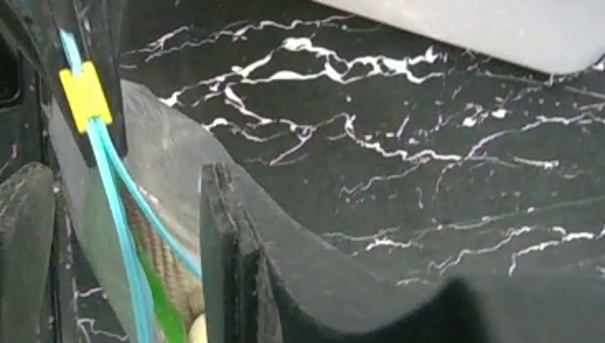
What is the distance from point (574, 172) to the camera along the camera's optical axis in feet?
1.657

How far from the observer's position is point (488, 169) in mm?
501

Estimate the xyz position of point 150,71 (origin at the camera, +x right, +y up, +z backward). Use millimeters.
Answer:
(-112, 73, -514)

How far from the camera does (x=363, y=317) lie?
0.072 metres

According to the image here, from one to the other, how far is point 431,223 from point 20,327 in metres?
0.379

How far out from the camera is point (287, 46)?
0.530m

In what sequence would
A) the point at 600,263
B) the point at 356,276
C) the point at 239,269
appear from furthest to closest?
the point at 600,263, the point at 239,269, the point at 356,276

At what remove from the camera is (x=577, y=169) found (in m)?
0.506

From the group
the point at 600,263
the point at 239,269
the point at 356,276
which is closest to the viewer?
the point at 356,276

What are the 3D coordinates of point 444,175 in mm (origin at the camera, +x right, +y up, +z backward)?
(90, -1, -498)

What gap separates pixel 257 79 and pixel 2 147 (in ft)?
0.626

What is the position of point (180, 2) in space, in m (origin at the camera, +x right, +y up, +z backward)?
(-0.094, 0.131, -0.539)

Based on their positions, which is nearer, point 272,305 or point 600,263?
point 272,305

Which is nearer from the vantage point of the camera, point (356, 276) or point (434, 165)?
point (356, 276)

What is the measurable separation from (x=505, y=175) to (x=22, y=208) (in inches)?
16.43

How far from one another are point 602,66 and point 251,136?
0.249 metres

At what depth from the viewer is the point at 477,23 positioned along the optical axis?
48.9cm

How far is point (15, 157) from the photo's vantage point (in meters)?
0.484

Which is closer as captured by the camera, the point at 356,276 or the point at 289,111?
the point at 356,276

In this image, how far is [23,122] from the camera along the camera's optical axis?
1.618 feet

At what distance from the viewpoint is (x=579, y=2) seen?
42.8 cm
